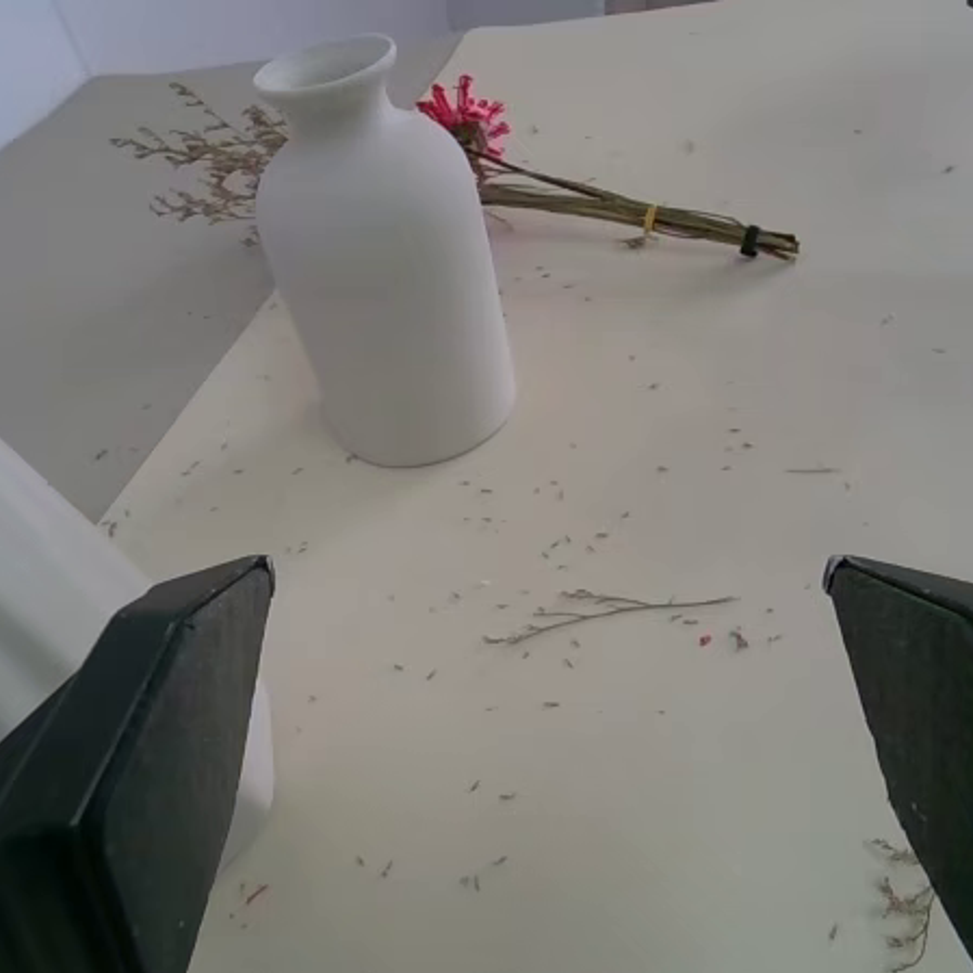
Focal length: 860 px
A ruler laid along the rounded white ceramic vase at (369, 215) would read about 141 mm.
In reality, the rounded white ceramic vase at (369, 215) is 71 mm wide.
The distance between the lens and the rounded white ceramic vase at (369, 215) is 258 mm.
